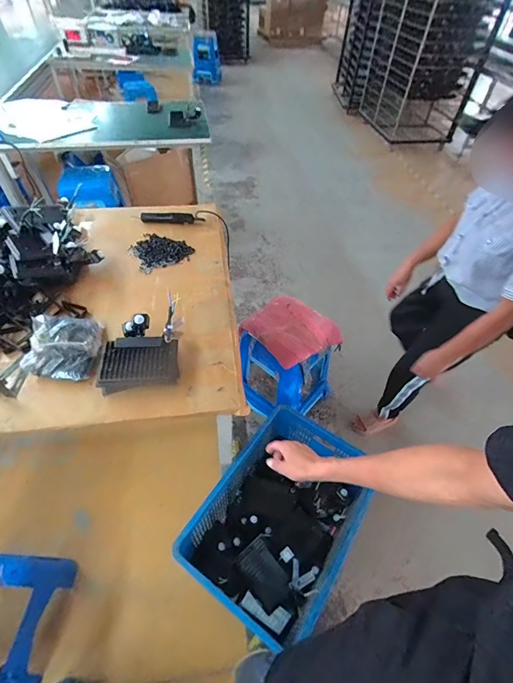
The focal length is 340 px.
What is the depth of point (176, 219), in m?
1.293
